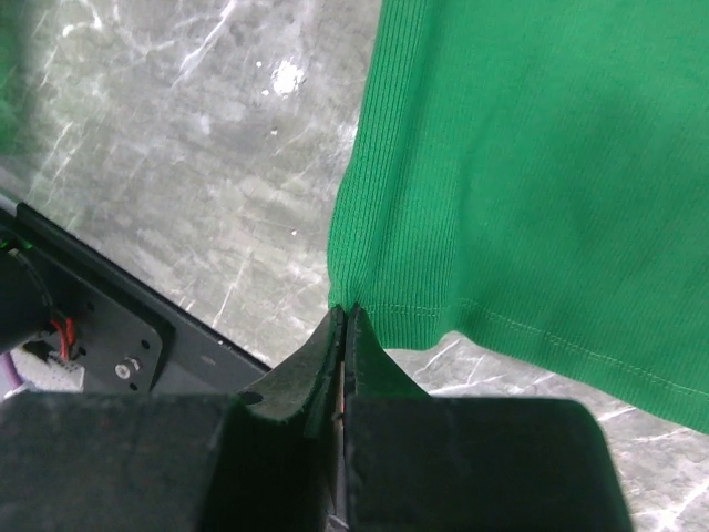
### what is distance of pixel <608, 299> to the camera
160 mm

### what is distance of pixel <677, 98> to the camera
130 mm

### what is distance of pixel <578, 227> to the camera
154 mm

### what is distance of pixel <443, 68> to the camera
146 mm

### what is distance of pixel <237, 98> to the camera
182 mm

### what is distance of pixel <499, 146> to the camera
152 mm

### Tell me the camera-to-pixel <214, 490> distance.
32 mm

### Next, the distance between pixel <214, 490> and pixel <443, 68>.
146 mm

